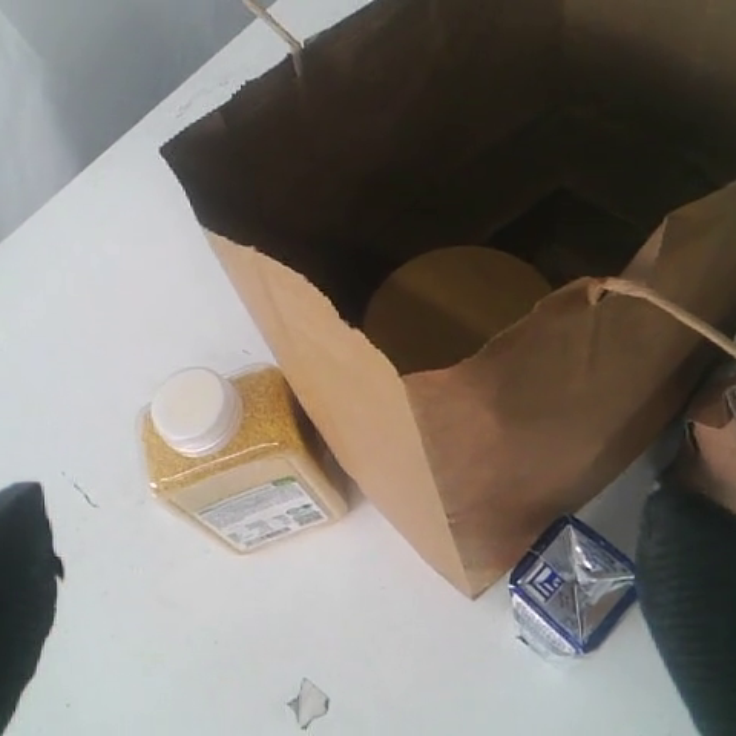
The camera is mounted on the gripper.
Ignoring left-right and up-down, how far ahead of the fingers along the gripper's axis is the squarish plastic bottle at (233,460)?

around 229 mm

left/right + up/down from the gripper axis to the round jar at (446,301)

50 mm to the right, 39 mm down

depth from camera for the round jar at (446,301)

around 356 mm

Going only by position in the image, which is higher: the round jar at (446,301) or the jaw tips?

the round jar at (446,301)

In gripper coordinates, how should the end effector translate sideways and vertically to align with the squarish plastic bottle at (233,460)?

53 mm to the left, 119 mm down

